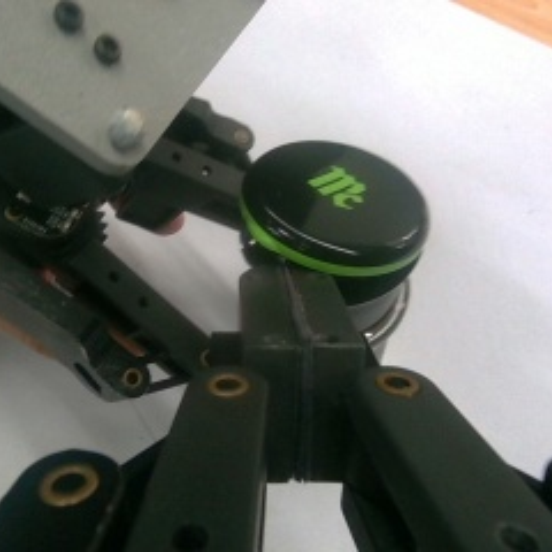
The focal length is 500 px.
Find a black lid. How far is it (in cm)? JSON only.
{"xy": [332, 208], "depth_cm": 10.5}
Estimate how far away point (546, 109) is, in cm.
25.8
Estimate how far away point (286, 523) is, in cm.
17.5
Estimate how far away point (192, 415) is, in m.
0.062
